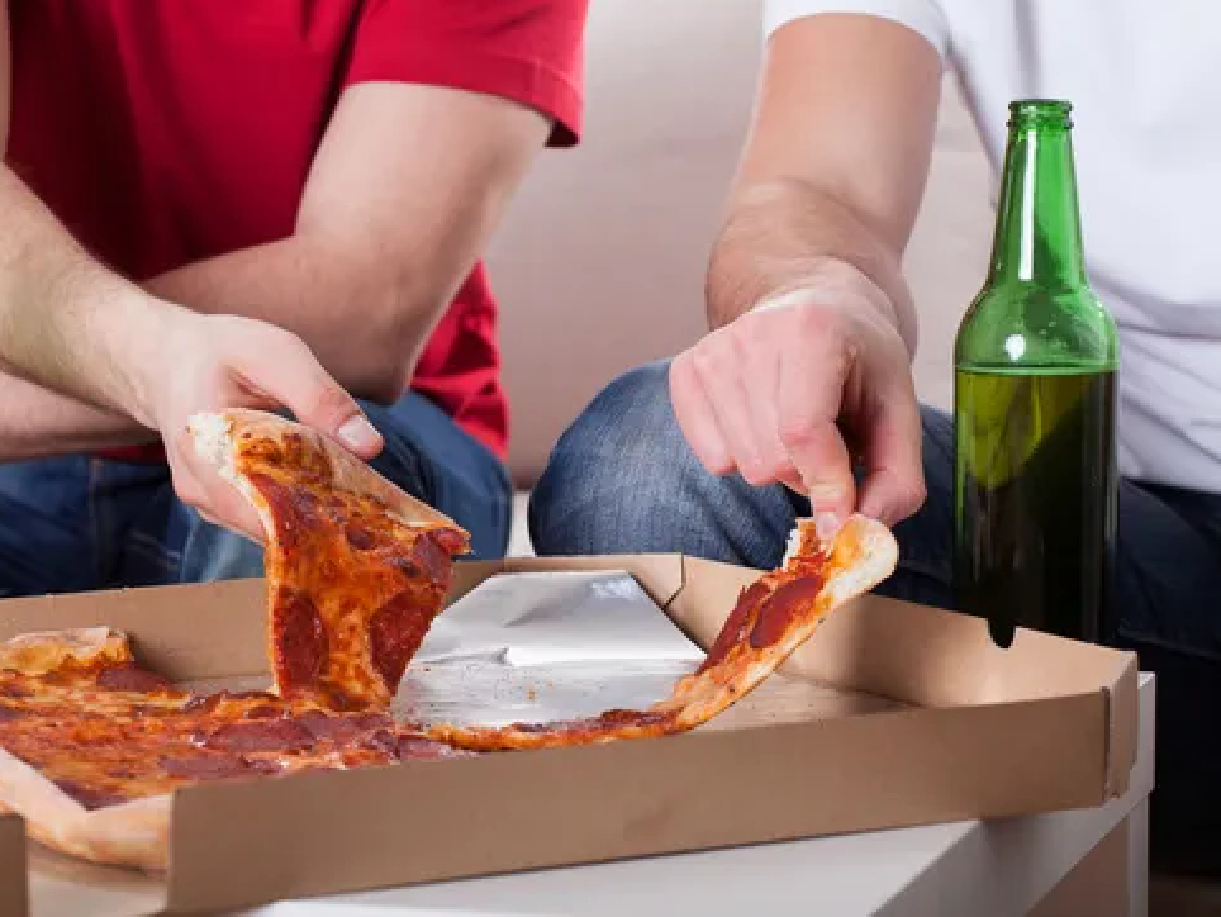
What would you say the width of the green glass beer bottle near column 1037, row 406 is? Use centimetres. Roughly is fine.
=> Roughly 6 centimetres.
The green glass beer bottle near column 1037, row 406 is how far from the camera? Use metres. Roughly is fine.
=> Around 1.26 metres.
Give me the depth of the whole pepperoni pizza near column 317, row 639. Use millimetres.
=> It's 1201 millimetres away.
